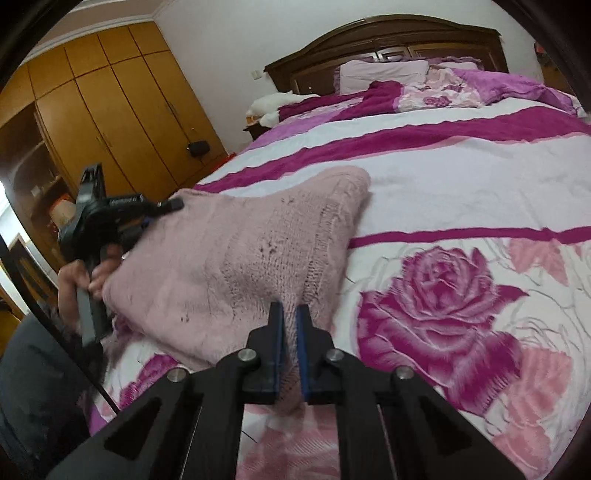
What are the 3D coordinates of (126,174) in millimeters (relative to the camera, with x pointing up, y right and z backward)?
(634, -1290, -1438)

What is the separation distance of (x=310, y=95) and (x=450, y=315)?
5.778 feet

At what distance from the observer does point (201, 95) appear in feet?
6.318

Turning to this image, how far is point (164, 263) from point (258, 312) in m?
0.123

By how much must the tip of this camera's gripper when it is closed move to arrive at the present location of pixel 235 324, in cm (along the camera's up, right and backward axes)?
(-1.0, -3.3, -1.2)

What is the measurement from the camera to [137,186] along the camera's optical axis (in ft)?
5.025

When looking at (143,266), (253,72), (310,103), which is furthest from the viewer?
(253,72)

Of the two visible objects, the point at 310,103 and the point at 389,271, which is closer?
the point at 389,271

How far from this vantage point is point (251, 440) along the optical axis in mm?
88

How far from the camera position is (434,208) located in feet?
0.553

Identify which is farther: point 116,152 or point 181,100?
point 181,100

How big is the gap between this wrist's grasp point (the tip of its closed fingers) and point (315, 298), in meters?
0.020

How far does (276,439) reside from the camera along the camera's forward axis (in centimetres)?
8.5

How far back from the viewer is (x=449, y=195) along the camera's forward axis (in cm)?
16.7

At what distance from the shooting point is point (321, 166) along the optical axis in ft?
1.145

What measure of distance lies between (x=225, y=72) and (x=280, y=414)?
2.496m

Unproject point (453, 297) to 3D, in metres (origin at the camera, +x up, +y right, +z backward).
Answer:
(-0.027, 0.103, -0.108)

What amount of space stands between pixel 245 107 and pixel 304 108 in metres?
0.932

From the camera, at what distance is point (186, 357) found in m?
0.148

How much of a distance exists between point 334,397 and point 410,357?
0.194 feet

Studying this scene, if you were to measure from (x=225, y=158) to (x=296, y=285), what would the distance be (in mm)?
2545

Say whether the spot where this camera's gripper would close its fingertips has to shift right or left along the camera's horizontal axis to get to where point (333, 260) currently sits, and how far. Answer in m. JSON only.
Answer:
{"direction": "right", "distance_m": 0.031}

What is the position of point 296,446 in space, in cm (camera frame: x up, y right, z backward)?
(-9.2, 0.5, -7.9)

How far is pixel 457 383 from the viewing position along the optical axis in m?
0.073

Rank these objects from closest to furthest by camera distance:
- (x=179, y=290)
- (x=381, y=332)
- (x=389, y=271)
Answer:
(x=381, y=332) → (x=389, y=271) → (x=179, y=290)

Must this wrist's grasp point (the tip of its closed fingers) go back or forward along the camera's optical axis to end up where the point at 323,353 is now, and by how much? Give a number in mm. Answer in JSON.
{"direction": "back", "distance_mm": 47}

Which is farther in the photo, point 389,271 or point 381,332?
point 389,271
